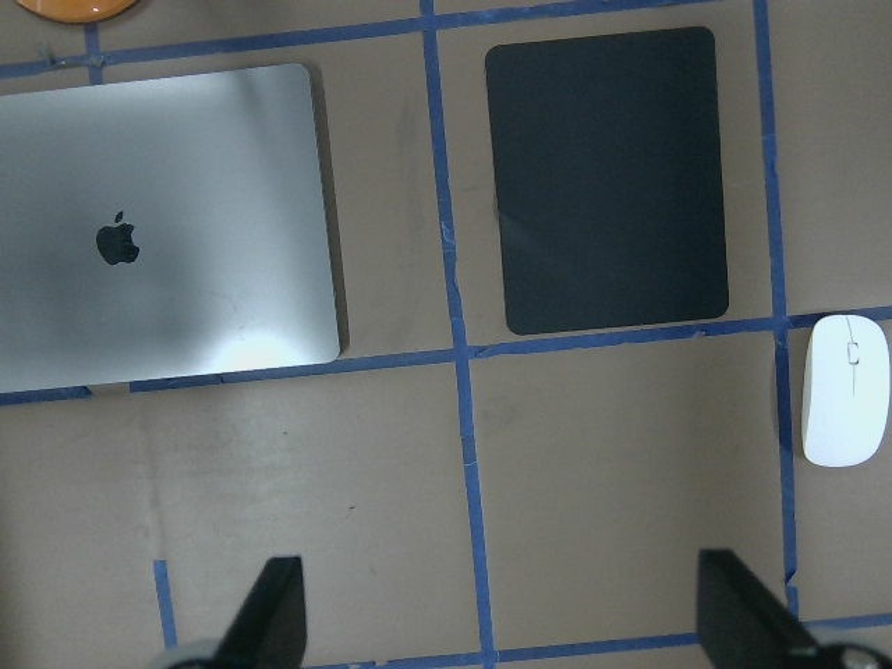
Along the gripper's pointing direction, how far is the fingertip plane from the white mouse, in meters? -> 0.308
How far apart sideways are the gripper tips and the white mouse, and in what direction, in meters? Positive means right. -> 0.273
